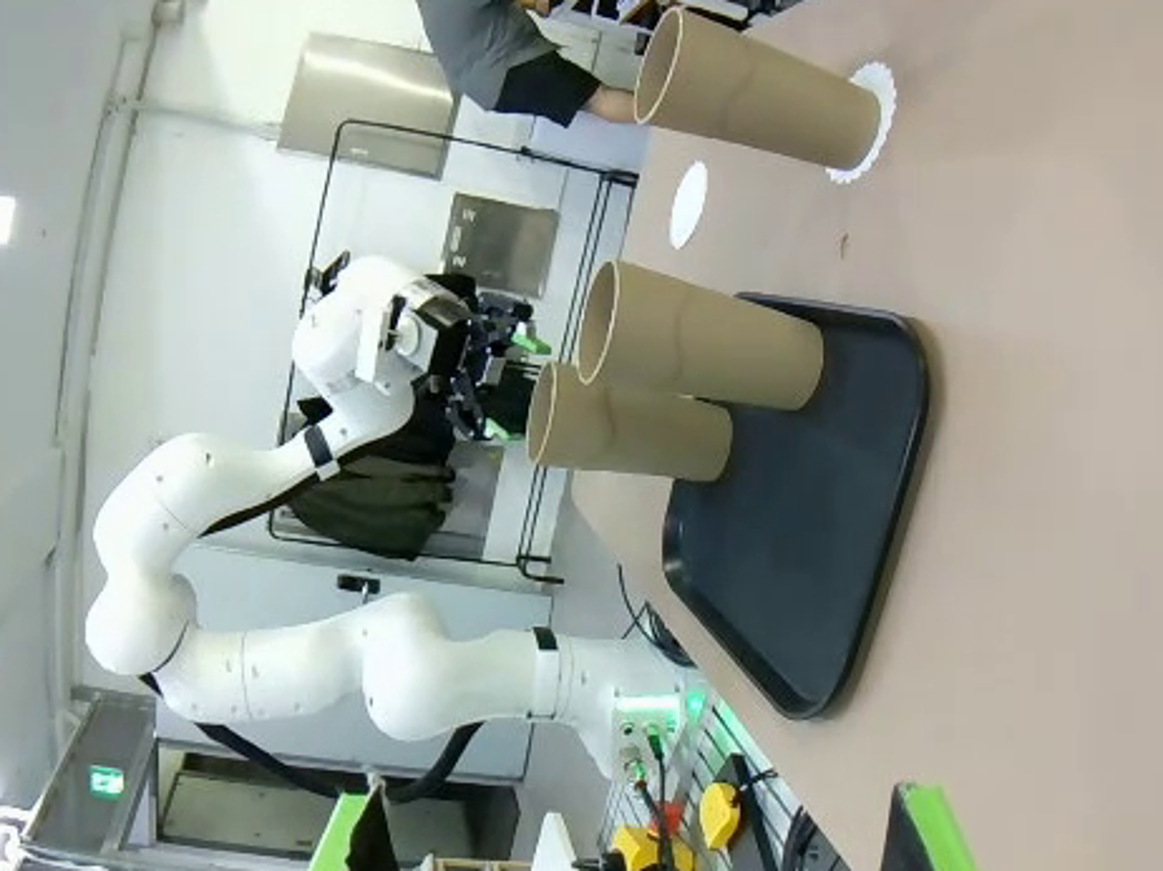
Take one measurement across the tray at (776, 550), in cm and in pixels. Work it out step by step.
Actual size ≈ 26.4 cm
Opposite edges: (740, 662), (848, 308)
Size in pixels = √((848 − 740)² + (662 − 308)²) = 370 px
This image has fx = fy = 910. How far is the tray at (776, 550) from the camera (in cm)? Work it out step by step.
Depth = focal length × actual size ÷ size in pixels = 910 × 26.4 ÷ 370 = 64.9 cm
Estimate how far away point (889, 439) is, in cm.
52.8
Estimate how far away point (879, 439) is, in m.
0.539
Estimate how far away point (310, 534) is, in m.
4.286
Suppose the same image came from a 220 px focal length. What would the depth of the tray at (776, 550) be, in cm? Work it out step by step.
Depth = focal length × actual size ÷ size in pixels = 220 × 26.4 ÷ 370 = 15.7 cm
